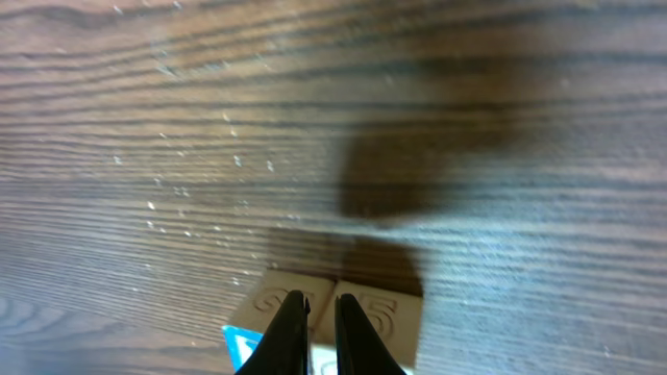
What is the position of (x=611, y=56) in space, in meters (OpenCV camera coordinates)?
(0.062, -0.029, 0.074)

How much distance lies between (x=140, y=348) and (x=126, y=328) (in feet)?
0.052

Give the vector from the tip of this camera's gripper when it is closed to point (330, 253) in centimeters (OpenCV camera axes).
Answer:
(0.0, -1.0, 2.8)

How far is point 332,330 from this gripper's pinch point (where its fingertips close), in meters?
0.017

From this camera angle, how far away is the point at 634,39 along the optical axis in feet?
0.235

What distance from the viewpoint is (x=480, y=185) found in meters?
0.095

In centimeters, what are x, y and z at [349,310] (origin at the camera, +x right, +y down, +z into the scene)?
(0.4, 2.9, 7.8)

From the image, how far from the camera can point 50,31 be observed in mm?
123

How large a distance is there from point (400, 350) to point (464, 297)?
0.029 meters

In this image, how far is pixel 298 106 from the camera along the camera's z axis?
10.3 cm

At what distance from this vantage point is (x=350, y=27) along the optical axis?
8.9 centimetres

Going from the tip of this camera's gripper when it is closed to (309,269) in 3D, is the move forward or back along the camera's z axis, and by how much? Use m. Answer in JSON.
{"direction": "forward", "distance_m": 0.035}

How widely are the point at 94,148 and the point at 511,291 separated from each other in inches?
6.61

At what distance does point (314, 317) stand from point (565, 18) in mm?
107

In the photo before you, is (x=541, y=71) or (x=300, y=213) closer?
(x=541, y=71)

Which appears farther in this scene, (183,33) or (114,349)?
(114,349)

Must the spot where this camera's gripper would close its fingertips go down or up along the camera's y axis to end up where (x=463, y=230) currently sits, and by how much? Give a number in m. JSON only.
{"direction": "up", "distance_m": 0.021}

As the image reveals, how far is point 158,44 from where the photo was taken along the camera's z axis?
110 mm

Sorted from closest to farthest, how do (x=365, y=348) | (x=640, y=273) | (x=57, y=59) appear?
(x=365, y=348) → (x=640, y=273) → (x=57, y=59)

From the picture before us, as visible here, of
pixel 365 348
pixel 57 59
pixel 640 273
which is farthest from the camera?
pixel 57 59

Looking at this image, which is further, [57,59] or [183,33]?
[57,59]

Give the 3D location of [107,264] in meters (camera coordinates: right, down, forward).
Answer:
(-0.117, 0.041, 0.176)

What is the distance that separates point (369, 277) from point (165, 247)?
0.095m

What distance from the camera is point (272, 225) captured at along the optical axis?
4.99 inches

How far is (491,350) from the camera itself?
0.118 meters

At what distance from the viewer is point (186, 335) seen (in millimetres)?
180

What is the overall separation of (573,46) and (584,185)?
1.38 inches
